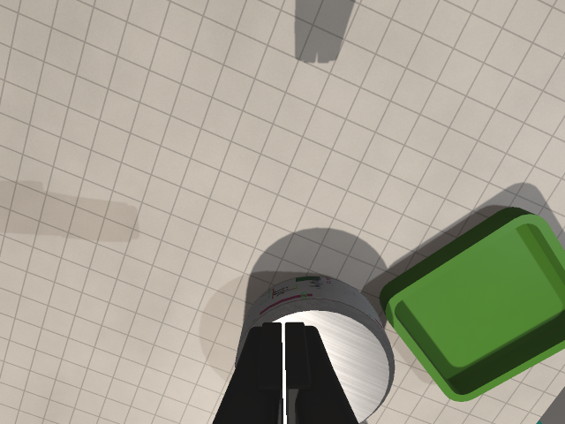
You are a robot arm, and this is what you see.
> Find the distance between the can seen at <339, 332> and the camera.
About 18.4 cm from the camera.
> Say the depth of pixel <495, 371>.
It's roughly 21.6 cm from the lens.
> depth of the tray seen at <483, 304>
21.3 cm or so.
